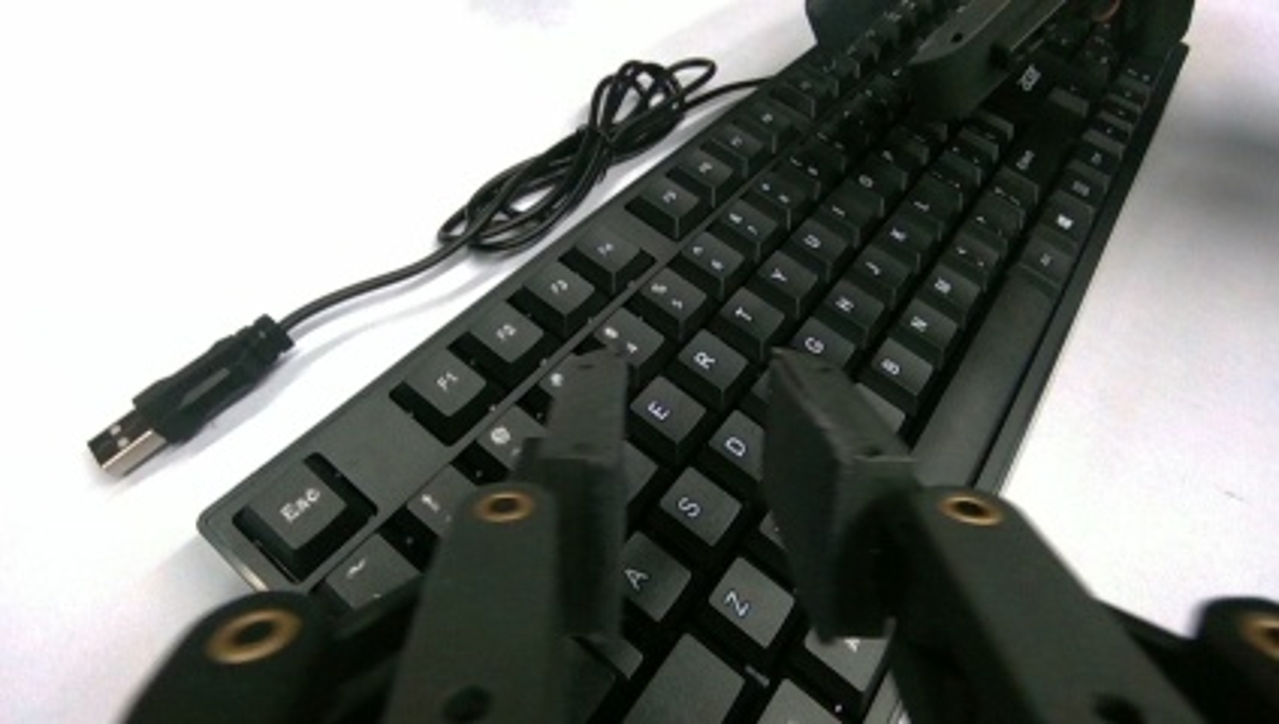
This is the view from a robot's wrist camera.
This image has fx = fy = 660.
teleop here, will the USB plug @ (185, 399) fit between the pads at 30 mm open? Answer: Yes
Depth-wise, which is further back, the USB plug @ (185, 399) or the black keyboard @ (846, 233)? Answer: black keyboard
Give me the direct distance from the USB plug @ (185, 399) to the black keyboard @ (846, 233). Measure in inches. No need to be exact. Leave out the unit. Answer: 7
